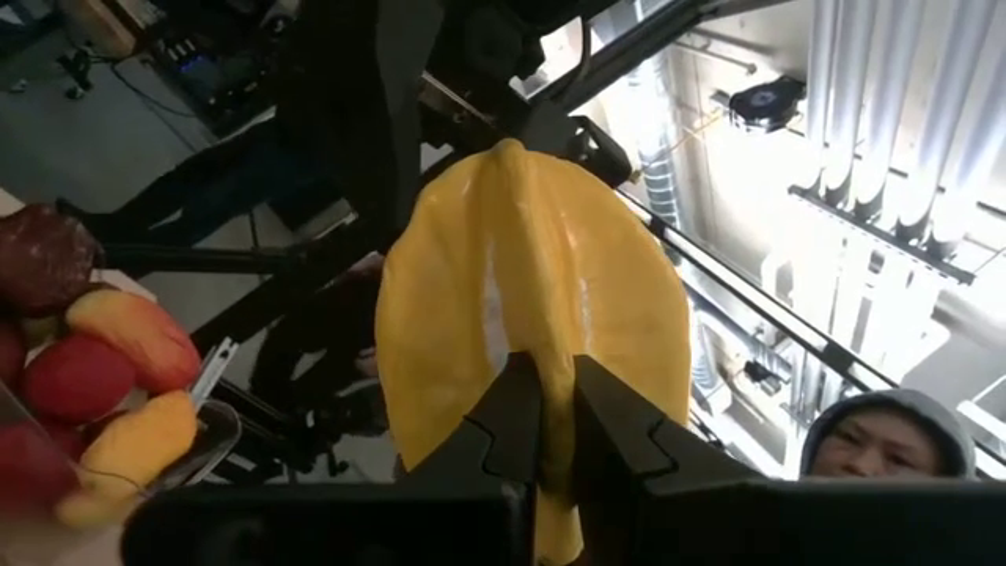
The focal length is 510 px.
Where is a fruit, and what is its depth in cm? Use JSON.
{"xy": [110, 315], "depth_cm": 41.0}
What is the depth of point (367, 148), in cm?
14.9
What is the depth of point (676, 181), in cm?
368.1
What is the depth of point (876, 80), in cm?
195.1
